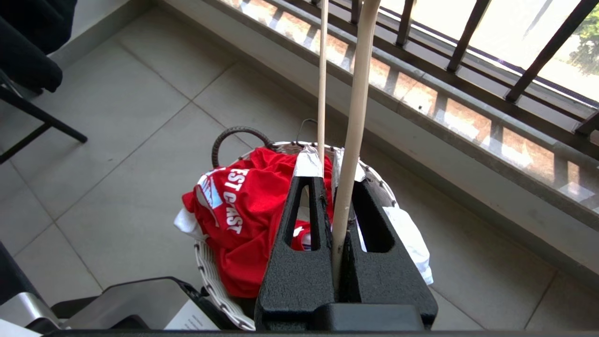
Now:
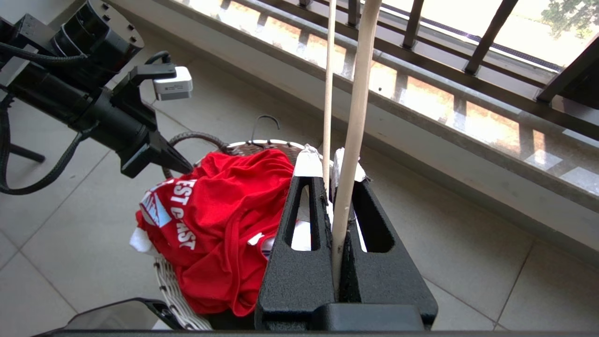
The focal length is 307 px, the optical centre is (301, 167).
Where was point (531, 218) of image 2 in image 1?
[556, 249]
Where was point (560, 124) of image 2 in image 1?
[596, 158]
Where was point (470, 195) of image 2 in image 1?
[494, 220]
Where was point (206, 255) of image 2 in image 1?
[251, 240]
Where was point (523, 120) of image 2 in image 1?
[558, 150]
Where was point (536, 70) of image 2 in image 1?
[576, 105]
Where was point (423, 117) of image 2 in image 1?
[459, 137]
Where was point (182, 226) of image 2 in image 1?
[232, 211]
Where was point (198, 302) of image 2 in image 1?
[236, 285]
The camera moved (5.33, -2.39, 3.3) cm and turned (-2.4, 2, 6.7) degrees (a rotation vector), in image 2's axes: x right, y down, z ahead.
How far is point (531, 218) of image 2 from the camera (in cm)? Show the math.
Match in image 1: (556, 249)
Lens distortion: small
Without the rotation = (556, 249) rotated by (2.4, -2, -6.7) degrees = (543, 205)
Shift in y = 205 - 218 = -13 px
Pixels from centre = 205 - 167 = 38 px
Depth = (focal length × move down - pixels from centre × move ahead) / shift = (307 × (-2.39) - 38 × 3.3) / (-13) = (-733.73 - 125.4) / (-13) = -859.13 / (-13) = 66.1 cm
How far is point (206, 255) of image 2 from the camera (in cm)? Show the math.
Match in image 1: (251, 240)
Lens distortion: small
Without the rotation = (251, 240) rotated by (2.4, -2, -6.7) degrees = (249, 233)
Shift in x = 249 - 206 = 43 px
Pixels from centre = 249 - 301 = -52 px
Depth = (focal length × move right - pixels from centre × move ahead) / shift = (307 × 5.33 - (-52) × 3.3) / 43 = (1636.31 - (-171.6)) / 43 = 1807.91 / 43 = 42.0 cm
